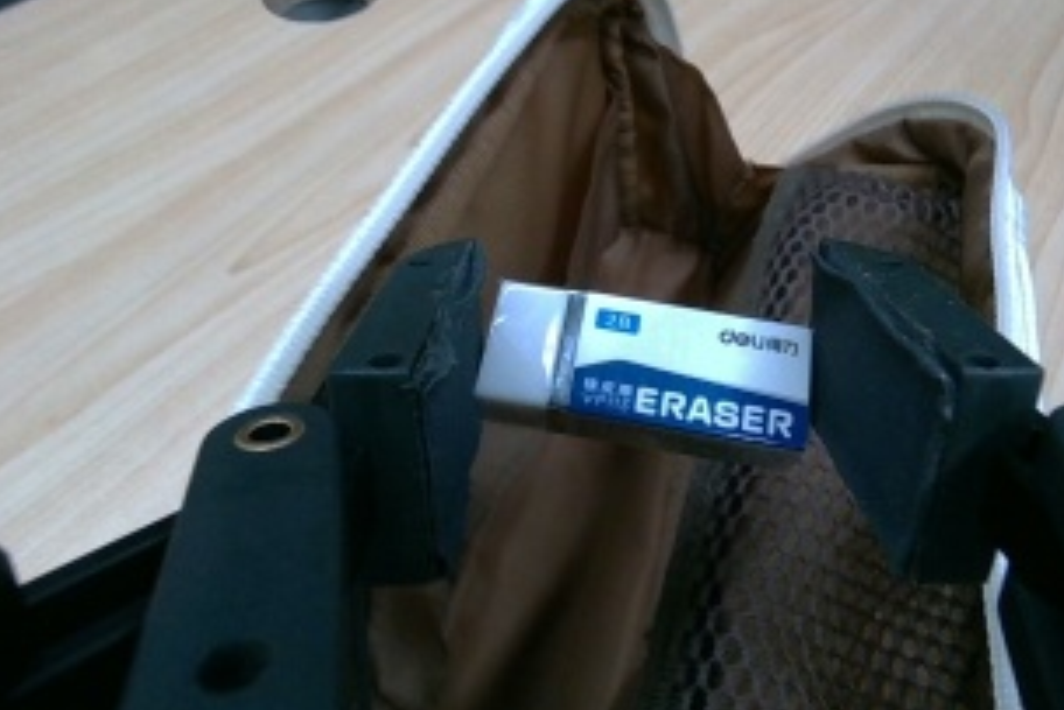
If a printer prints this photo starting from its bottom edge, which of the pouch at [673, 603] or the eraser at [614, 365] gets printed first?
A: the eraser
B: the pouch
B

If the photo were rotated 90 degrees clockwise, which would be further right: the eraser at [614, 365] or the pouch at [673, 603]?
A: the eraser
B: the pouch
A

